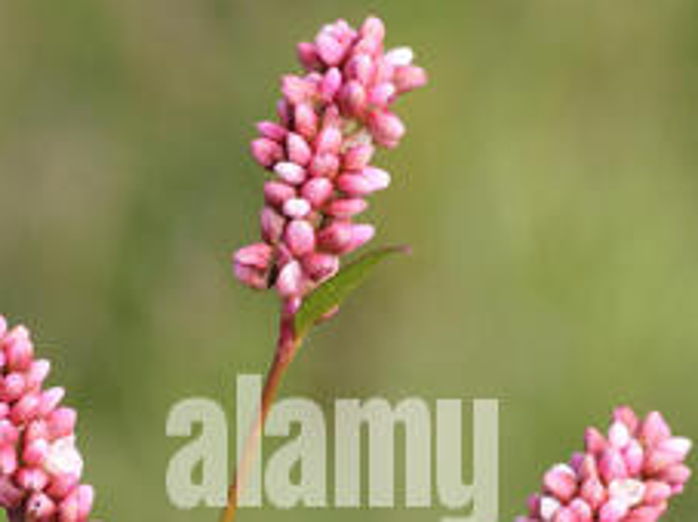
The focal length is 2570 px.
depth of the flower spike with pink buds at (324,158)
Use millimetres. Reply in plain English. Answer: From the viewpoint of this photo, the flower spike with pink buds at (324,158) is 238 millimetres away.
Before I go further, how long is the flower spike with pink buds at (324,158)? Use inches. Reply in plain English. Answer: Physically, the flower spike with pink buds at (324,158) is about 1 inch in length.
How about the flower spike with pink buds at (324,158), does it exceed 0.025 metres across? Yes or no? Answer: no
